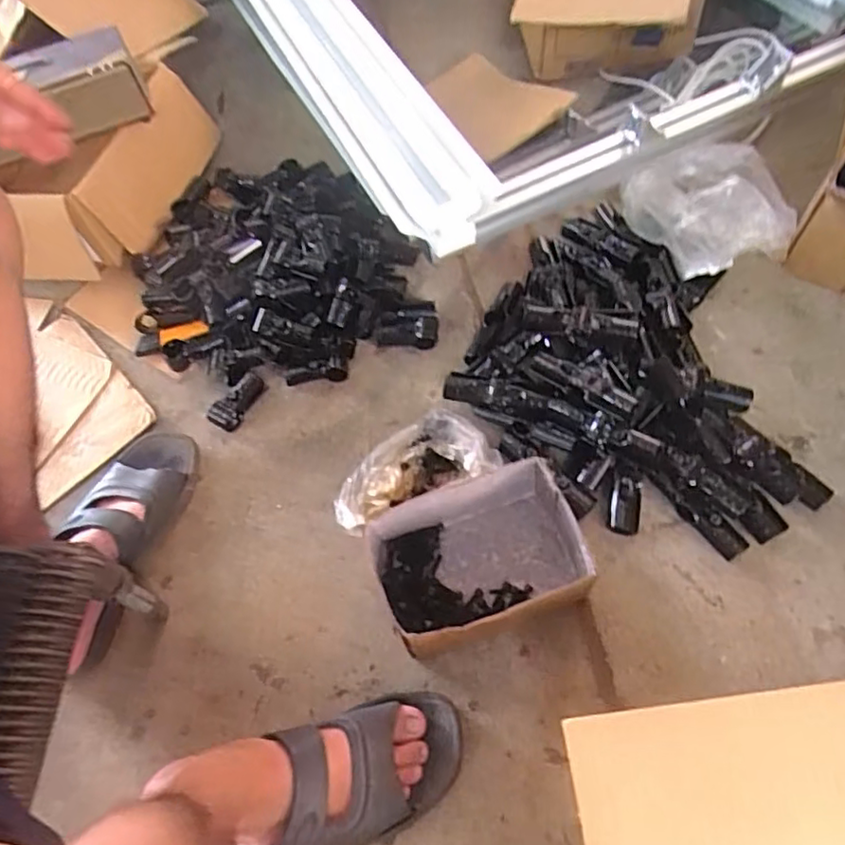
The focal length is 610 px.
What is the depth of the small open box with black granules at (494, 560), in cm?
62.5
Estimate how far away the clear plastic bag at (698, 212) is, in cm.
80.1
